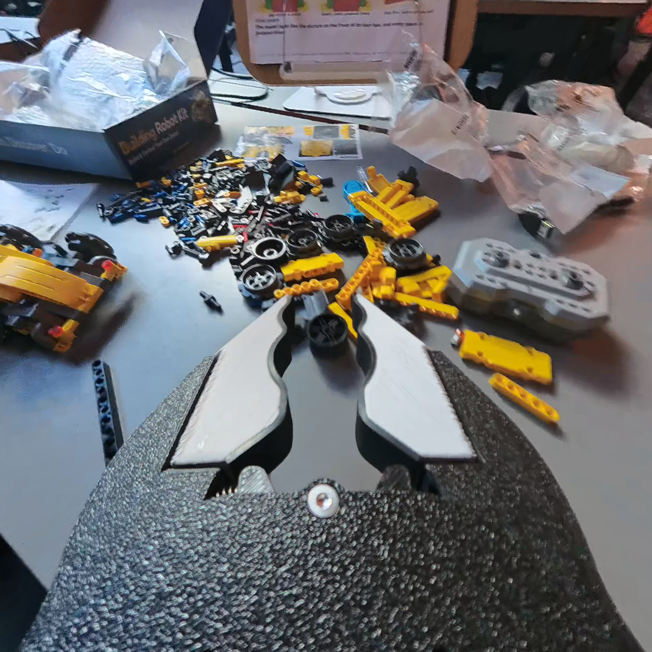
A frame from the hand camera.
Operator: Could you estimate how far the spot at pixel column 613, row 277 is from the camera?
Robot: 24.6 cm
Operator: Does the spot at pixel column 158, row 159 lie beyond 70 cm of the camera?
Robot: no
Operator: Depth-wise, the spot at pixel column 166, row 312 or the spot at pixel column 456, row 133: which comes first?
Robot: the spot at pixel column 166, row 312
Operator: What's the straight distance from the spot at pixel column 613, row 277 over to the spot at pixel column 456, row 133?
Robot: 21.3 cm
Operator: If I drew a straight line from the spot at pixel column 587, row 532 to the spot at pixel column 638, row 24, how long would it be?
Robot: 531.4 cm
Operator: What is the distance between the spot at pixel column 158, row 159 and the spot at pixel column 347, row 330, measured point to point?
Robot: 39.3 cm
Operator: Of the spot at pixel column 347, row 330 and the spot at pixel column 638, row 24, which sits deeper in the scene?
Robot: the spot at pixel column 638, row 24
